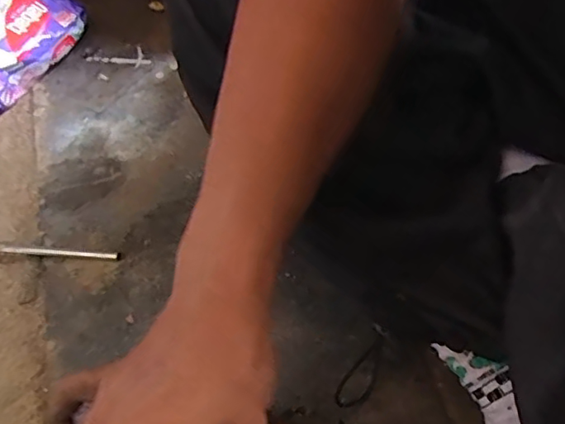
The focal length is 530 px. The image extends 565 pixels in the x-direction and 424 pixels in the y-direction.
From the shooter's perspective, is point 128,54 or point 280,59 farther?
point 128,54

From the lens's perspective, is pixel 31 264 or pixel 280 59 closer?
pixel 280 59

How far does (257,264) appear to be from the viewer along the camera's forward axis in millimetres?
270

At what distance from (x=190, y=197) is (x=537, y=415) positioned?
1.250 ft

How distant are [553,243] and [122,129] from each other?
0.464 meters

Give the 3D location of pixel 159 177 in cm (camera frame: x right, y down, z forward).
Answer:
(-11.9, -3.2, 56.1)

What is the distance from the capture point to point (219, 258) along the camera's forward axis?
268 mm

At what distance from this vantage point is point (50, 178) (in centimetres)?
57.9

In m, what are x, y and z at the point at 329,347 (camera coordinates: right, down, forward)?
(0.040, 0.112, 0.427)

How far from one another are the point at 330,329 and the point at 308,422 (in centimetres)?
7.6

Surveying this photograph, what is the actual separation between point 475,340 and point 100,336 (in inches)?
12.47

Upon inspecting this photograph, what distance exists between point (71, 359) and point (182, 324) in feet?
0.795

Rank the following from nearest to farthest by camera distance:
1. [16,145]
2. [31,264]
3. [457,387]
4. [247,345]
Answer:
[247,345], [457,387], [31,264], [16,145]

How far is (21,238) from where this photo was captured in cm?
54.2

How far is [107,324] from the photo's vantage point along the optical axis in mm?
477

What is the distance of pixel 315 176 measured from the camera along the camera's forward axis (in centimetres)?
29.9

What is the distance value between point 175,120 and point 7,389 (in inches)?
11.73

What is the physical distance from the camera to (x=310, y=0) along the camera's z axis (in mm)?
288

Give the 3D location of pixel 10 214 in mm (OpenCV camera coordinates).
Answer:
(-258, 5, 563)

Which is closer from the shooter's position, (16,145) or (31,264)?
(31,264)

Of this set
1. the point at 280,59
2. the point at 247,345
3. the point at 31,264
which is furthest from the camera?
the point at 31,264

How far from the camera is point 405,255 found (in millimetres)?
318

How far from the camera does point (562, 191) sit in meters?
0.309
